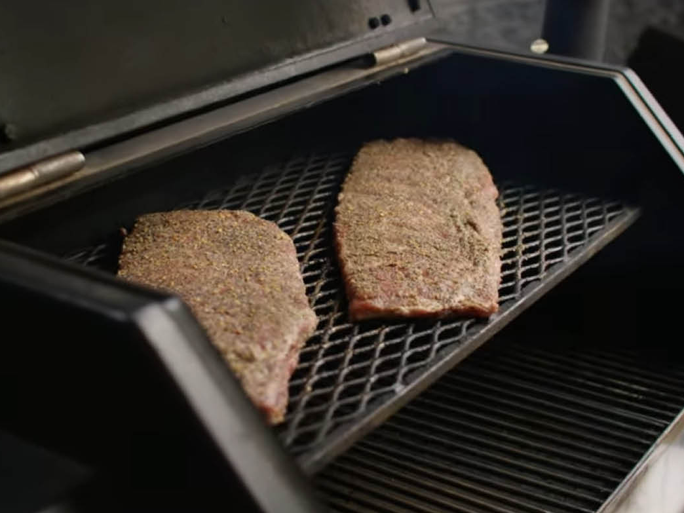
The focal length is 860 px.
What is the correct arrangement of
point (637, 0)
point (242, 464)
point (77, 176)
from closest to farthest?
point (242, 464) < point (77, 176) < point (637, 0)

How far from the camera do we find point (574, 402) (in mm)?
1303

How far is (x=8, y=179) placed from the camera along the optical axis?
0.89 metres

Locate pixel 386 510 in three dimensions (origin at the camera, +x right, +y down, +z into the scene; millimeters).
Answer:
(57, 325, 1102)

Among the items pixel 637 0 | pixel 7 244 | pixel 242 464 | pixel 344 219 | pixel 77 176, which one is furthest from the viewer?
pixel 637 0

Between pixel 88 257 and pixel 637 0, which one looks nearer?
pixel 88 257

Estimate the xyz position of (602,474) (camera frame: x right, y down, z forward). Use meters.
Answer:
(0.34, 0.29, 1.14)

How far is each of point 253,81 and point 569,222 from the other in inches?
18.8

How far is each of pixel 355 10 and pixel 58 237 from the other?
0.58 metres

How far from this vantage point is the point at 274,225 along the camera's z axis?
113 centimetres

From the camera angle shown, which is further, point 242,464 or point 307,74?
point 307,74

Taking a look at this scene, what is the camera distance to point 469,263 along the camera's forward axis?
1069mm

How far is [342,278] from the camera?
1060mm

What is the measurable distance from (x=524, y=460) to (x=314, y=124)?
0.61 m

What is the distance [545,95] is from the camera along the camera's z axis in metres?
1.37

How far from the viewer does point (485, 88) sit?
4.61ft

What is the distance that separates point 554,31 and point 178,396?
1.31 metres

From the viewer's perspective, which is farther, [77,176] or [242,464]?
[77,176]

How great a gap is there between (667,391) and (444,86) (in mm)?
597

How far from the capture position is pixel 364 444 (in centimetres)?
125

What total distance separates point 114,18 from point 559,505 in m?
0.81

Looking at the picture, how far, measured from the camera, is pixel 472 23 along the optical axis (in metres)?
2.45

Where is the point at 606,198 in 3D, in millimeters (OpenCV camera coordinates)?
(389, -86, 1284)
